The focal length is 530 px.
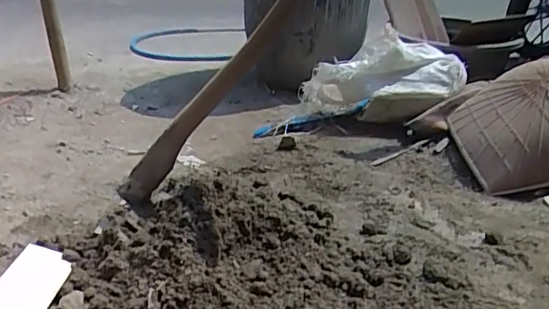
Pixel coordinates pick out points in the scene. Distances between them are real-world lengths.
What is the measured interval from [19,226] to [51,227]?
6.3 centimetres

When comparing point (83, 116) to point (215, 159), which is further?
point (83, 116)

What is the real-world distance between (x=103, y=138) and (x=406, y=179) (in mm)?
913

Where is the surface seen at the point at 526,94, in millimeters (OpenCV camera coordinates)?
(672, -160, 1405)

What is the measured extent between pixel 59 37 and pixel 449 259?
1615mm

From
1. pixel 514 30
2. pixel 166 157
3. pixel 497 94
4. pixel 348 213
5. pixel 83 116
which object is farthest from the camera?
pixel 514 30

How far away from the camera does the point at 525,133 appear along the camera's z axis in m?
1.35

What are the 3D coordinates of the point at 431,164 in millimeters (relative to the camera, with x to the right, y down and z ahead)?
(450, 29, 1509)

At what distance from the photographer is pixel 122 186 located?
1.00 metres

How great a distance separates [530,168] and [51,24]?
1.66m

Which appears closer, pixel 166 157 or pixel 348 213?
pixel 166 157

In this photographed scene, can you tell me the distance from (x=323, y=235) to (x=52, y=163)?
2.677ft

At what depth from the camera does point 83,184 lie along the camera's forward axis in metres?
1.30

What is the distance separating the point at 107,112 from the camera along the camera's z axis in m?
1.90

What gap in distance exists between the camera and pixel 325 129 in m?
1.71

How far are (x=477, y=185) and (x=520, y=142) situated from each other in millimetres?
156

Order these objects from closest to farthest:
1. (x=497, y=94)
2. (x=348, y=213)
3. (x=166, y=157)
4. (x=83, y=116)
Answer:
1. (x=166, y=157)
2. (x=348, y=213)
3. (x=497, y=94)
4. (x=83, y=116)

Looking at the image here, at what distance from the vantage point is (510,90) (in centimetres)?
143.4

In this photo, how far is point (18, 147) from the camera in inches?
60.39

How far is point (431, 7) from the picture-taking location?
226.6cm

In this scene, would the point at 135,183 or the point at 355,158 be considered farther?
the point at 355,158

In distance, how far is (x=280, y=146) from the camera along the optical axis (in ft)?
5.13

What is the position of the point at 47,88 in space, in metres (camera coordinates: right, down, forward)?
(-0.906, -0.266, 2.111)
